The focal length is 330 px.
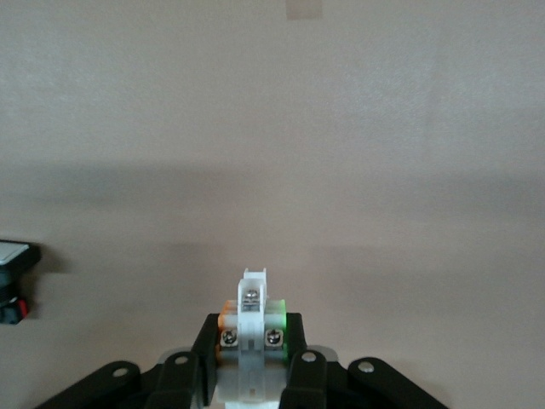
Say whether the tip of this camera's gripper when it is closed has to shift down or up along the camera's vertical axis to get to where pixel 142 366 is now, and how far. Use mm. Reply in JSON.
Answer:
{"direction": "down", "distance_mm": 67}

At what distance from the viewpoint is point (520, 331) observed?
26.6 cm

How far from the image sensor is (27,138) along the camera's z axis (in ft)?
0.749

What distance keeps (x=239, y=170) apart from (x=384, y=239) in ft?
0.391

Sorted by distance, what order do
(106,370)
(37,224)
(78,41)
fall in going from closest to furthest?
(106,370) < (78,41) < (37,224)

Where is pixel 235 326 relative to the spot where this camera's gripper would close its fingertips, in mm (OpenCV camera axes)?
(-7, -10, -20)

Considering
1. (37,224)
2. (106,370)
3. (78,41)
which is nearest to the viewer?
(106,370)

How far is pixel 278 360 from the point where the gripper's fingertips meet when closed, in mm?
32

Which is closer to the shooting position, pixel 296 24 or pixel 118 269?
pixel 296 24

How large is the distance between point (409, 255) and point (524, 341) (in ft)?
0.416

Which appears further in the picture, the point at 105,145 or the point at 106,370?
the point at 105,145

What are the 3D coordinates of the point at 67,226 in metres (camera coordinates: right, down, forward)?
(-0.153, 0.013, 0.242)

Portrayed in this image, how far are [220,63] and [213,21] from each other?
0.026 metres

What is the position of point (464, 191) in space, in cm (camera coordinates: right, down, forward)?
(13.9, -1.2, 24.1)

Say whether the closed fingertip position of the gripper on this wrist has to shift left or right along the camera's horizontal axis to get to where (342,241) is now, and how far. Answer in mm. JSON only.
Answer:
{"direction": "right", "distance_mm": 61}

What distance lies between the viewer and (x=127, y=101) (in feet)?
0.736

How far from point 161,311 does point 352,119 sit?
204 millimetres

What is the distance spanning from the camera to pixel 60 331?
259 millimetres

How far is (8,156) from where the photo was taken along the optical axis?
231mm

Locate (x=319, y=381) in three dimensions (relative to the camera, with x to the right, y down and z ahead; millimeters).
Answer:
(14, 54, 102)

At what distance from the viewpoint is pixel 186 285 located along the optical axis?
25.3 centimetres

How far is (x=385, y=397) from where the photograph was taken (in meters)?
0.094

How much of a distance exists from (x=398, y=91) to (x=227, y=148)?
0.409 ft

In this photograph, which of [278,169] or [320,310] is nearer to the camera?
[278,169]

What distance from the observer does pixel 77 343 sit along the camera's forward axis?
26.2 cm

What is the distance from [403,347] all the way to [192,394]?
0.225 metres

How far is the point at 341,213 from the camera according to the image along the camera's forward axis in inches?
9.58
